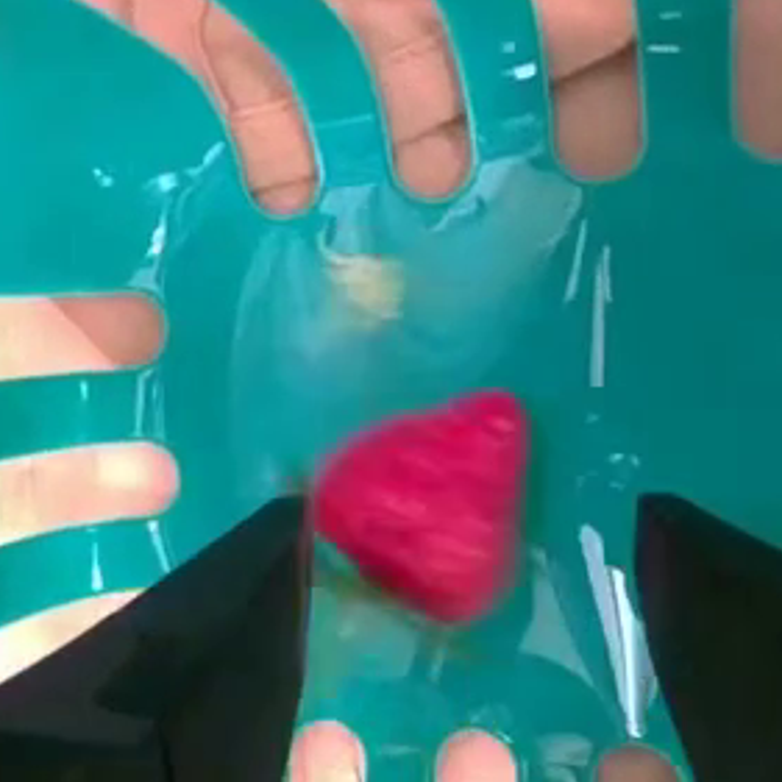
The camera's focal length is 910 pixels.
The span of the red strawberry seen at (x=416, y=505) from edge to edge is 3.2 centimetres.
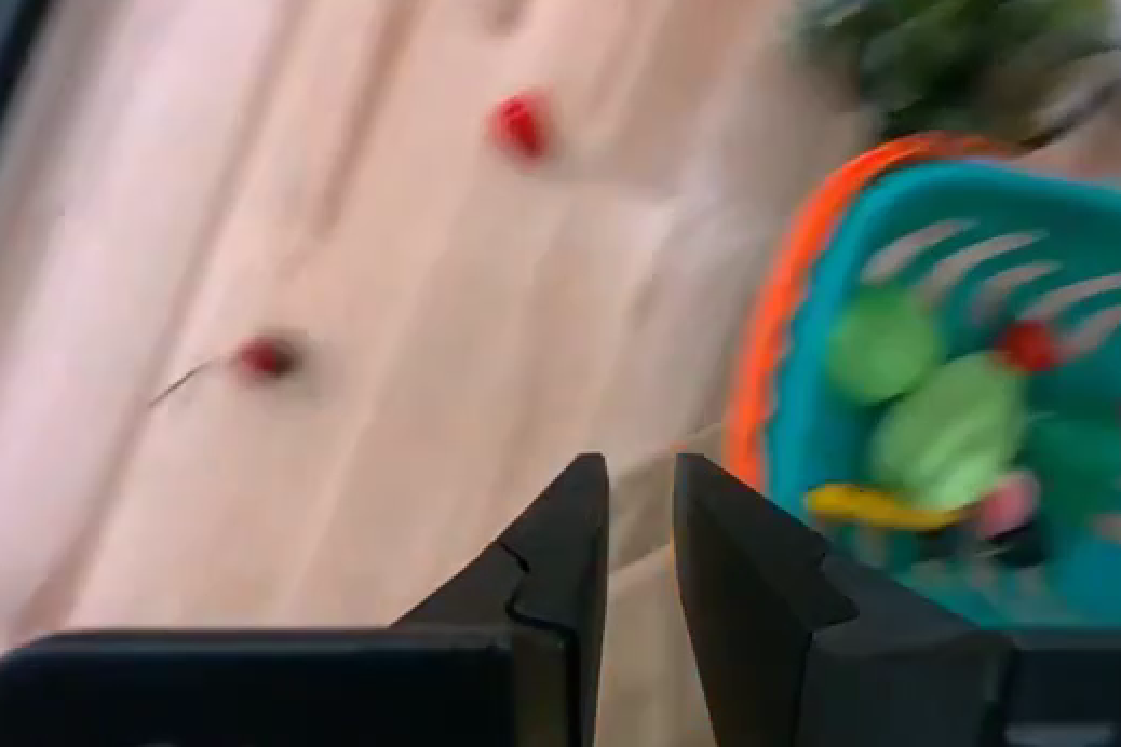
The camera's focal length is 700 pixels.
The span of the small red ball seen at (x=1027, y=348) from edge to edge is 2.4 centimetres.
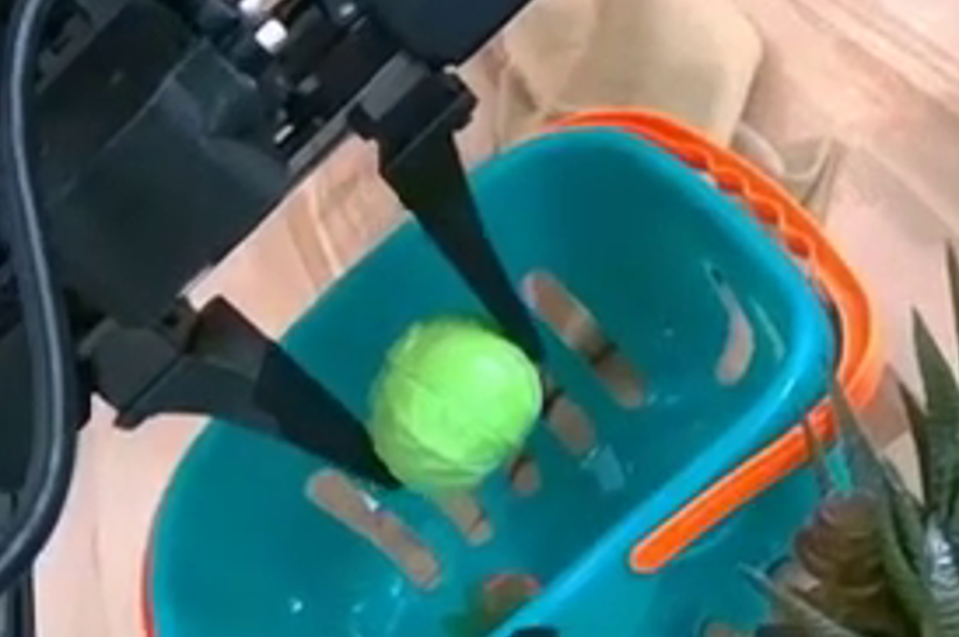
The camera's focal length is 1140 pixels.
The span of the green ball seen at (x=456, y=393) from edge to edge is 4.0 centimetres.
